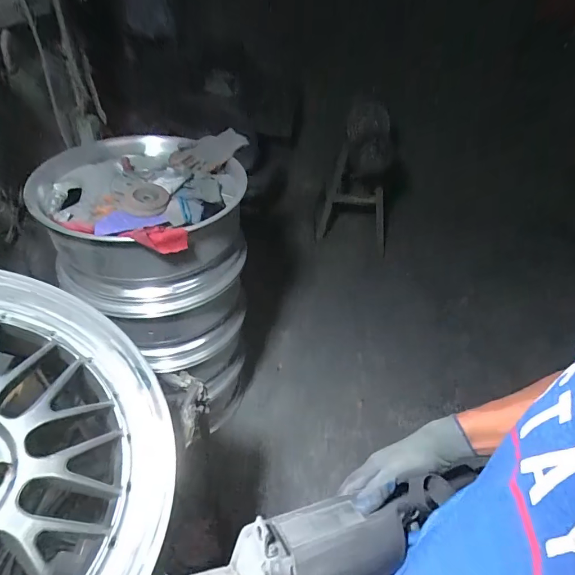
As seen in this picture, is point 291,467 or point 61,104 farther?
point 291,467

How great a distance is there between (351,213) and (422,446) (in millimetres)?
1570

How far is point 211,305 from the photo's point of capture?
1.010m

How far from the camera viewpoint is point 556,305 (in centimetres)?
173.5

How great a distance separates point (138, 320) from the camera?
91.2 centimetres

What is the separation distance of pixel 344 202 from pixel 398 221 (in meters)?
0.354

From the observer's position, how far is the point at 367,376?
1.568 m

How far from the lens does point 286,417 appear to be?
143.6cm

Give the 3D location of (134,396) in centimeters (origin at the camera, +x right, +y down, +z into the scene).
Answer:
(-23.0, 16.4, 58.0)

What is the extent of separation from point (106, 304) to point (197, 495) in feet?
1.852

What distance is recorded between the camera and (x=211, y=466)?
3.869ft

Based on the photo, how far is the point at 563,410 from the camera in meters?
0.243

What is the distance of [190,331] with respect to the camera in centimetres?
101.9

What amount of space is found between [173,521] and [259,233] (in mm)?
1208

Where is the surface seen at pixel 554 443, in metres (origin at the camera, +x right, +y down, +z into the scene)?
(0.163, 0.096, 0.237)

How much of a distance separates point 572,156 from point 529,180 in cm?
17.9

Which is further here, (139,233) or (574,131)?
(574,131)

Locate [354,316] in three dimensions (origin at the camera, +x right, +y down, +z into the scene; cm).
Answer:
(29.5, 12.8, 170.9)

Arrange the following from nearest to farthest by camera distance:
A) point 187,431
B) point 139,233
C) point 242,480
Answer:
point 187,431 → point 139,233 → point 242,480

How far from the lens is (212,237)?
2.850 ft

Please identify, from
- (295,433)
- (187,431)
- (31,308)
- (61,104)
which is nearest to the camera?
(31,308)

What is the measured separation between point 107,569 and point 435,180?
4.937ft

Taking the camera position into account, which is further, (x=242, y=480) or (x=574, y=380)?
(x=242, y=480)
